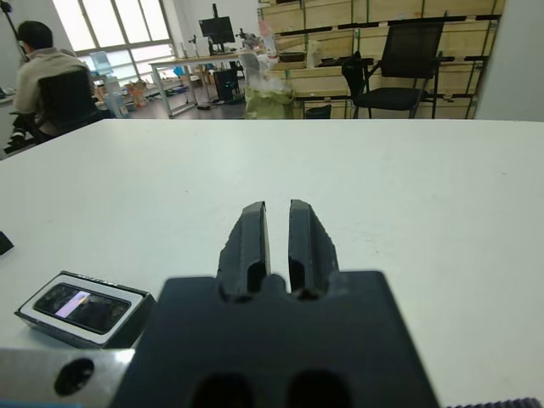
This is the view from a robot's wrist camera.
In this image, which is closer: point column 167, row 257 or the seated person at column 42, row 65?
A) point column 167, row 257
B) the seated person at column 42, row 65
A)
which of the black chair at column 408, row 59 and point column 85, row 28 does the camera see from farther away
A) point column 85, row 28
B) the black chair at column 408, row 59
A)
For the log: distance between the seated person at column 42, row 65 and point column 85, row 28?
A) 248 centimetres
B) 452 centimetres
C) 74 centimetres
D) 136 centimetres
A)
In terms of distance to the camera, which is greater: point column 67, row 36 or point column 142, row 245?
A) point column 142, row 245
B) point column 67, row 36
B)
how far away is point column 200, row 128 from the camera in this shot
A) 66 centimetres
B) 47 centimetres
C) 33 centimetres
A)
